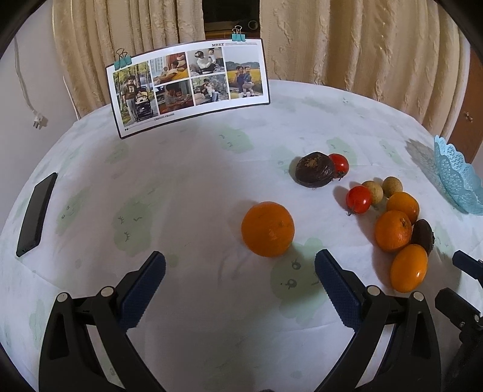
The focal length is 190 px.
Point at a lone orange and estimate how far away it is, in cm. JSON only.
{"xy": [267, 228], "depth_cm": 12.0}
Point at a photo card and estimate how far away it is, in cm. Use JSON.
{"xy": [189, 86], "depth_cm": 27.5}
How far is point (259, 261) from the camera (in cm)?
13.6
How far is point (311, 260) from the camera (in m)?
0.14
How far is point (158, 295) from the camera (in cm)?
11.8
